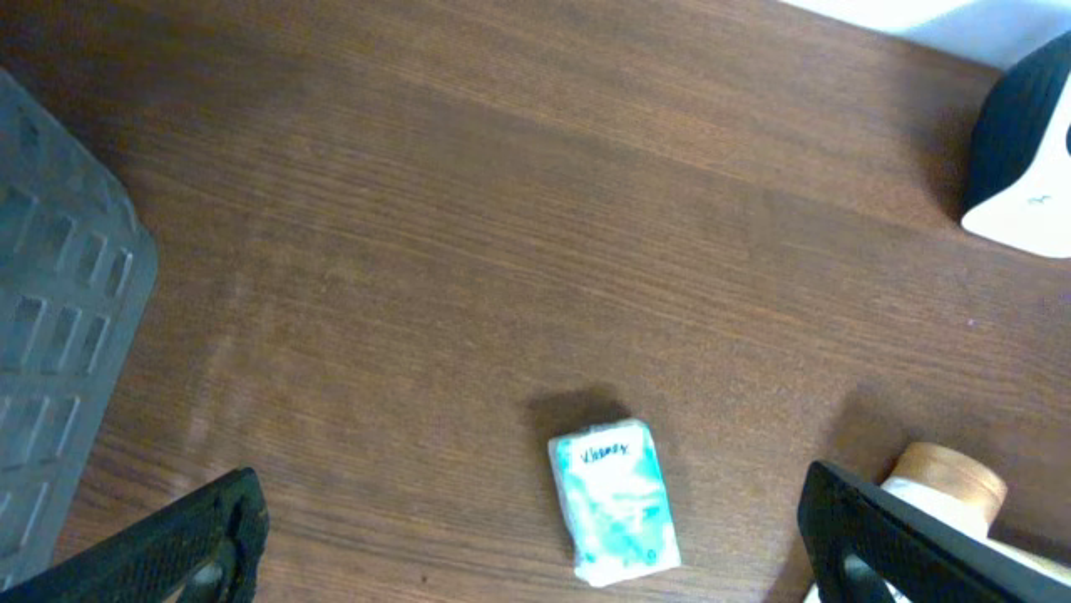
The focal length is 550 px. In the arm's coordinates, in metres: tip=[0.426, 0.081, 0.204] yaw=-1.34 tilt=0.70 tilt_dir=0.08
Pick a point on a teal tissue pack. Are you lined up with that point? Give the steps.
Teal tissue pack: pixel (604, 459)
Going straight down, the gripper lands at: (489, 450)
Offset right in the image ≈ 0.059 m
Offset up in the image ≈ -0.003 m
Image right, in the arm's axes = (cos(yaw), sin(yaw)) = (cos(-1.34), sin(-1.34)) = (0.229, -0.973)
Image up, in the arm's axes = (-sin(yaw), cos(yaw)) = (0.973, 0.229)
Move = offset right × image right + offset up × image up = 0.059 × (0.229, -0.973) + (-0.003) × (0.973, 0.229) = (0.011, -0.058) m
New position = tip + move = (0.426, 0.081) + (0.011, -0.058) = (0.437, 0.023) m
Length of the move = √(0.011² + (-0.058)²) = 0.059 m
Lined up (within 0.02 m)? 0.059 ≥ 0.02, so no
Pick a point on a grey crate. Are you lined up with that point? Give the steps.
Grey crate: pixel (76, 243)
Going straight down, the gripper lands at: (489, 450)
Offset right in the image ≈ -0.170 m
Offset up in the image ≈ 0.082 m
Image right, in the arm's axes = (cos(yaw), sin(yaw)) = (cos(-1.34), sin(-1.34)) = (0.229, -0.973)
Image up, in the arm's axes = (-sin(yaw), cos(yaw)) = (0.973, 0.229)
Move = offset right × image right + offset up × image up = -0.170 × (0.229, -0.973) + 0.082 × (0.973, 0.229) = (0.041, 0.184) m
New position = tip + move = (0.426, 0.081) + (0.041, 0.184) = (0.467, 0.265) m
Length of the move = √(0.041² + 0.184²) = 0.189 m
Lined up (within 0.02 m)? 0.189 ≥ 0.02, so no
